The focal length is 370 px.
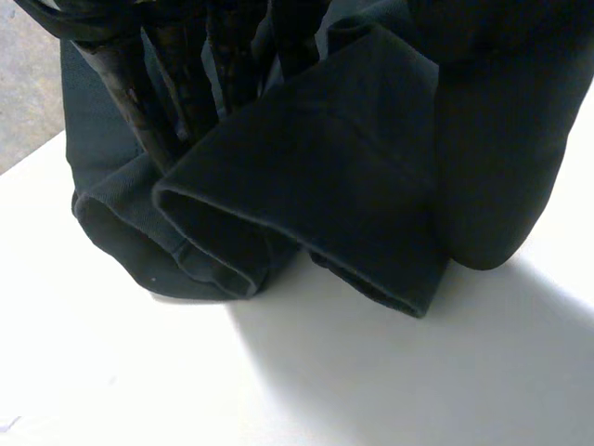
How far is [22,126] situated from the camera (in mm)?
571

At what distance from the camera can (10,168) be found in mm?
583

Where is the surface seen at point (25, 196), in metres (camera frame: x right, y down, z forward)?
(-0.369, -0.040, 0.489)

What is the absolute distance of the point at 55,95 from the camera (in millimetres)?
572

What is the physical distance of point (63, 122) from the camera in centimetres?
59.2

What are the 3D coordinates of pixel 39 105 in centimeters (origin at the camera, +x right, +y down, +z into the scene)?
(-40.7, -19.0, 56.9)

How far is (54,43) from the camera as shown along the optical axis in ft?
1.78

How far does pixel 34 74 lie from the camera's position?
0.55 metres

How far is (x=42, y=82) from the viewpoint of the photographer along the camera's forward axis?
558 millimetres

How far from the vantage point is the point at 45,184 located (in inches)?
19.39

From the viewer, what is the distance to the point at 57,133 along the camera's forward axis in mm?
593

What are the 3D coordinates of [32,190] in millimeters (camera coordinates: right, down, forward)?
(-362, -48, 494)
